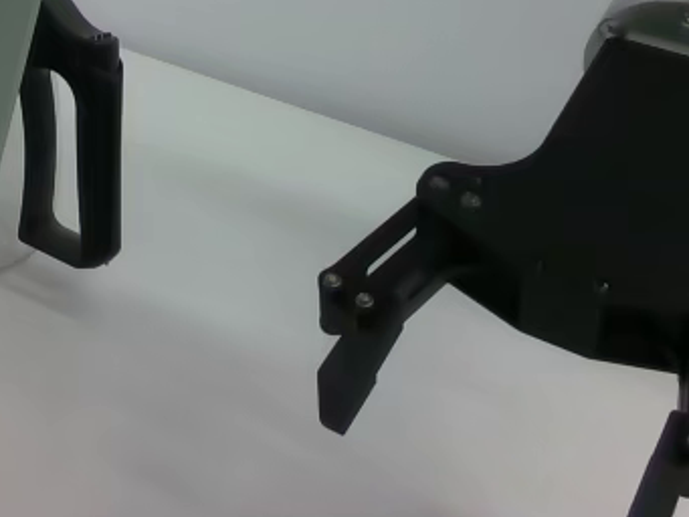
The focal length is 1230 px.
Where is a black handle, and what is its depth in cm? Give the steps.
Pixel: (67, 47)
Edges: (69, 263), (72, 2)
Size in the image = √((72 - 69)² + (263 - 2)²) = 261 px
Actual size ≈ 10.3 cm
Distance from the camera = focal length × actual size / size in the image = 1230 × 10.3 / 261 = 48.5 cm
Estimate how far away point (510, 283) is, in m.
0.33
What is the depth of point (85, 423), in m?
0.41
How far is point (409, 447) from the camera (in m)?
0.45
